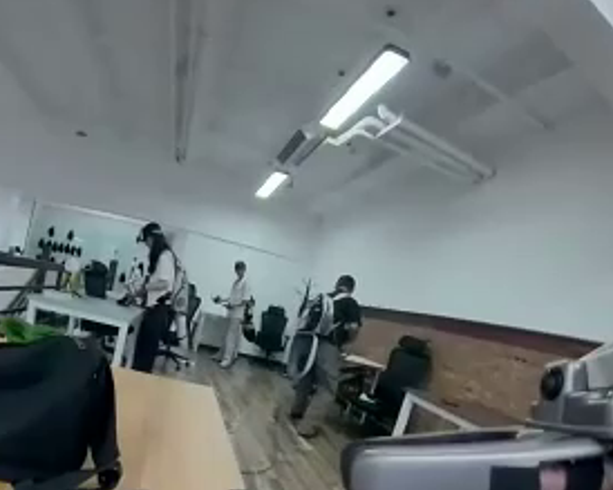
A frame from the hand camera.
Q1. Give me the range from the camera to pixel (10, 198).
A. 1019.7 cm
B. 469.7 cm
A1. B

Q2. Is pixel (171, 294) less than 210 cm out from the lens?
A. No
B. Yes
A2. A

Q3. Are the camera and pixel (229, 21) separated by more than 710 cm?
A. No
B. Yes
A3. A

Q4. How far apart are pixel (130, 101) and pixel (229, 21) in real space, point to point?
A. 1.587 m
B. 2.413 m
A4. B

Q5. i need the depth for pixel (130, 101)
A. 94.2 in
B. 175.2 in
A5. B

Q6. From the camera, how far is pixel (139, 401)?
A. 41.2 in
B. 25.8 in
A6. B

